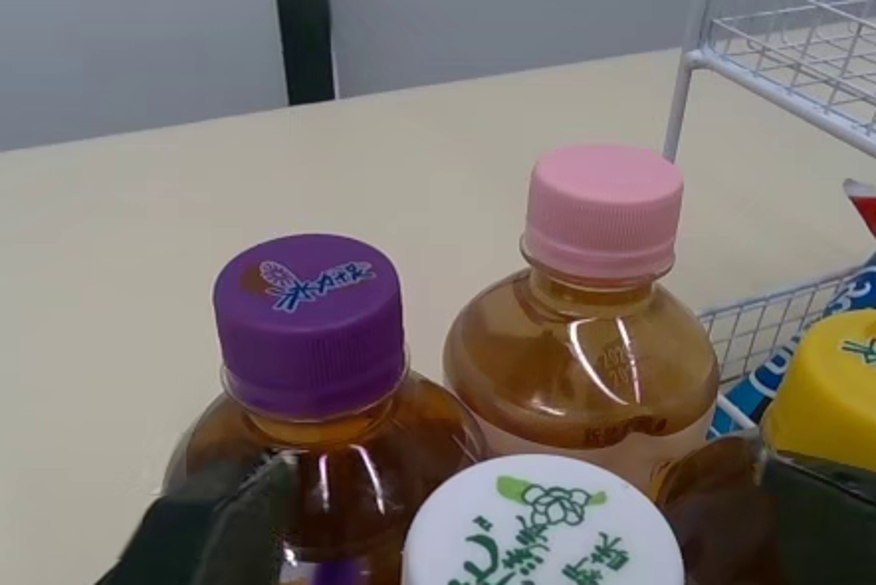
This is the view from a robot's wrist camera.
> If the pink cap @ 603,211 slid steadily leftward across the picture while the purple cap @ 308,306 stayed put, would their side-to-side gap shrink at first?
Yes
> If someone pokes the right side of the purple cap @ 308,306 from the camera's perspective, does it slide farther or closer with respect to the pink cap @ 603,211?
Farther
